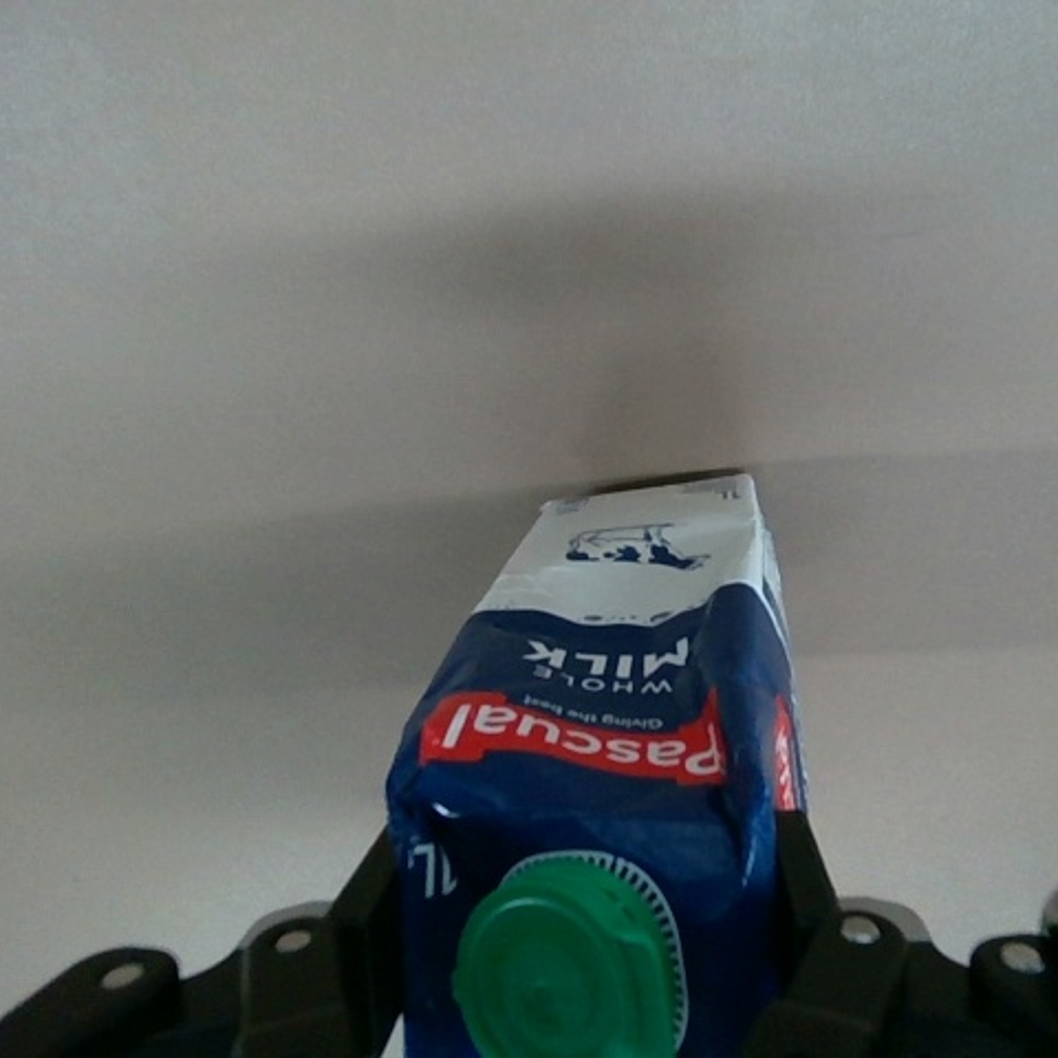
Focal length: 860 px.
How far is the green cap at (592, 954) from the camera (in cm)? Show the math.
True size ≈ 2.9 cm
Edge pixels: (457, 954), (673, 954)
Size in the image = 673 − 457 = 216 px
Depth = focal length × true size ÷ size in the image = 860 × 2.9 ÷ 216 = 11.5 cm
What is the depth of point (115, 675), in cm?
36.8
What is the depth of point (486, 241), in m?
0.272
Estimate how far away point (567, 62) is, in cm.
24.8
